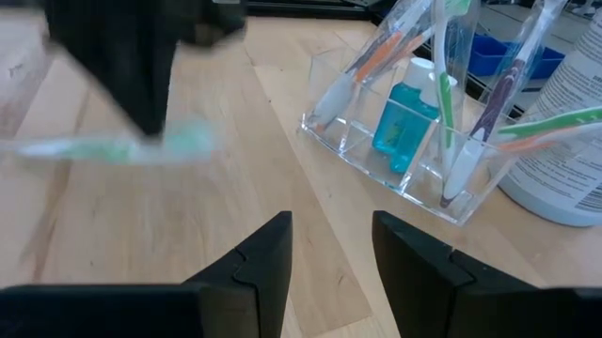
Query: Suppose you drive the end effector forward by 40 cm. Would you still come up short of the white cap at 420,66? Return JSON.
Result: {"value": false}
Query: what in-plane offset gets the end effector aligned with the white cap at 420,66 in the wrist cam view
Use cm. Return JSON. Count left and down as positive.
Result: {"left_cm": -9, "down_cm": -5}
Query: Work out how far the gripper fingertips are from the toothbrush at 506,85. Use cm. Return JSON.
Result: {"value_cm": 18}
